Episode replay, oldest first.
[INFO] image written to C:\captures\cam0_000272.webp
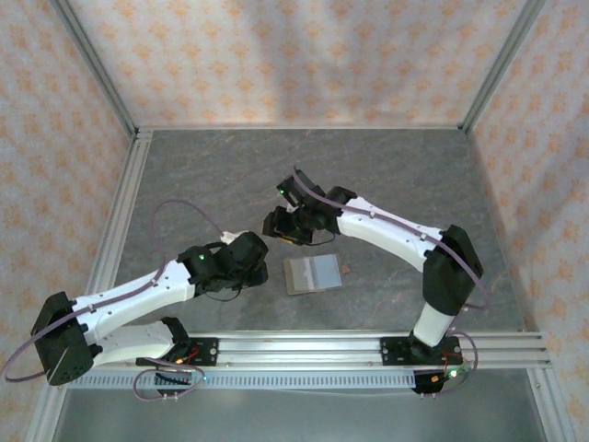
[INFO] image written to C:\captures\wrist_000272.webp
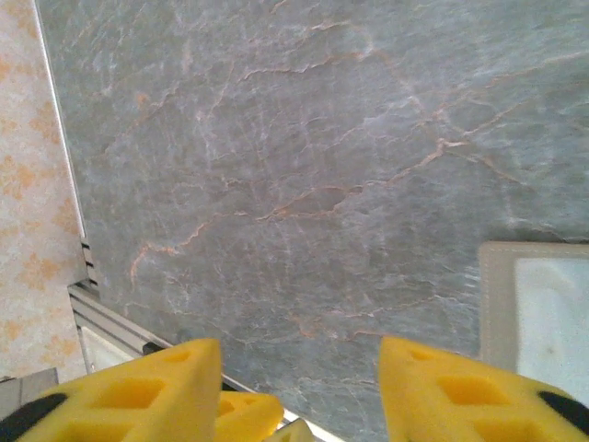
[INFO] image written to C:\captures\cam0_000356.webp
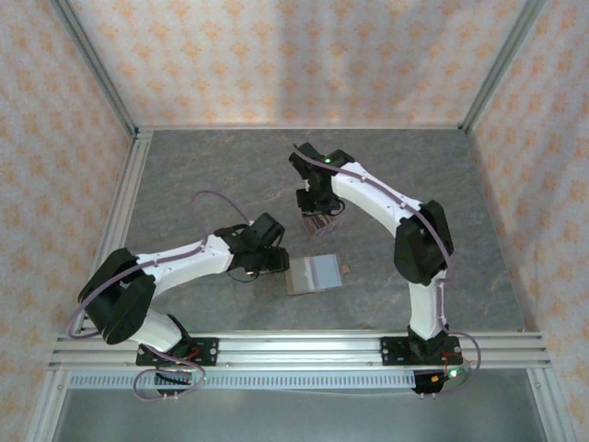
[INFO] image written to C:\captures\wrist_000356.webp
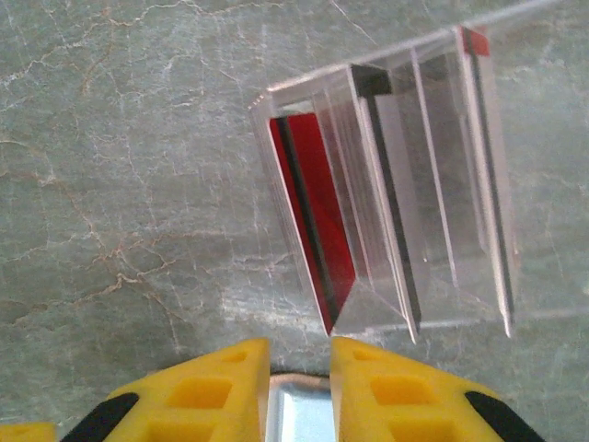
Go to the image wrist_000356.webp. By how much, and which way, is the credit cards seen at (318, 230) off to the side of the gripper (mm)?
right: 8
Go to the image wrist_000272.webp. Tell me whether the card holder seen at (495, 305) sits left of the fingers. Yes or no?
No
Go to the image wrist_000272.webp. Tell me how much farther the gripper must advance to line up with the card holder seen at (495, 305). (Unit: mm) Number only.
83
